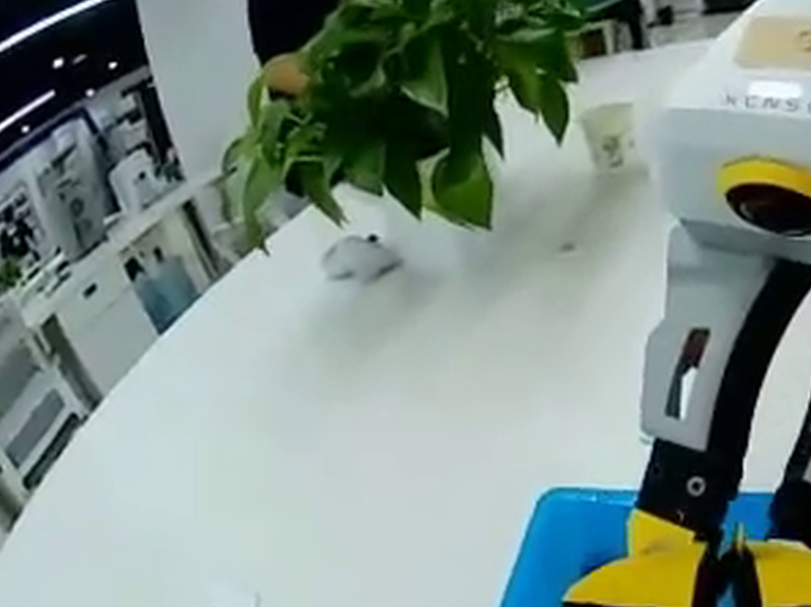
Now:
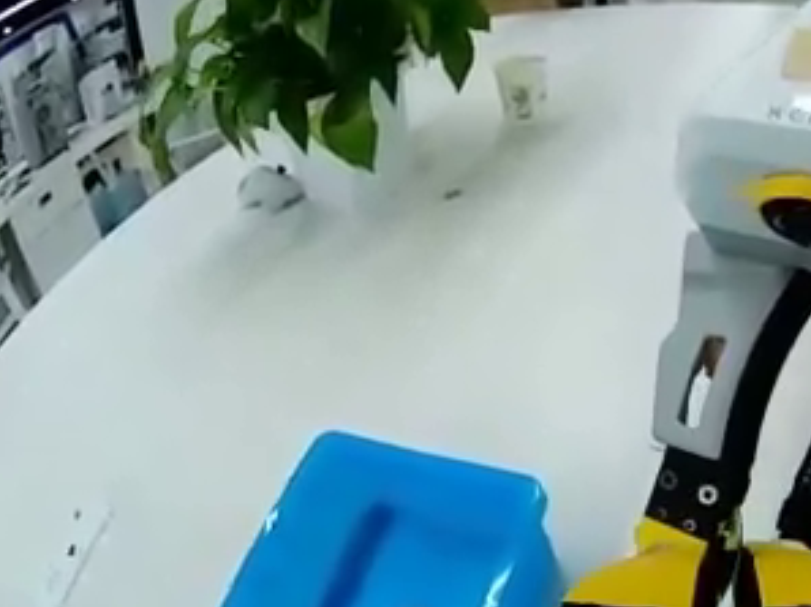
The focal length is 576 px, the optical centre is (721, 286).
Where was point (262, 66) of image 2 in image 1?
[366, 132]
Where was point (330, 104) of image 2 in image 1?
[441, 165]
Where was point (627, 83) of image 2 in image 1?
hidden
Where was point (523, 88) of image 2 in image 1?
[614, 136]
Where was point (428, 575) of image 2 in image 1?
out of view
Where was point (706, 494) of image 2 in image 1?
moved
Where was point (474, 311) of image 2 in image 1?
[636, 355]
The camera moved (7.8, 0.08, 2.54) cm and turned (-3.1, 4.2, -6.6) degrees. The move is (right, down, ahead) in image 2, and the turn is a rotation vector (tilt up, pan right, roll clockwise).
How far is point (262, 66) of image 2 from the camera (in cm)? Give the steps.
Match in image 1: (366, 132)
Lens distortion: too large to triangulate
Depth by eye ≈ 34.3 cm
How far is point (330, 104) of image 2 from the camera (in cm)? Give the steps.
Match in image 1: (441, 165)
Lens distortion: too large to triangulate
Depth by eye ≈ 39.8 cm
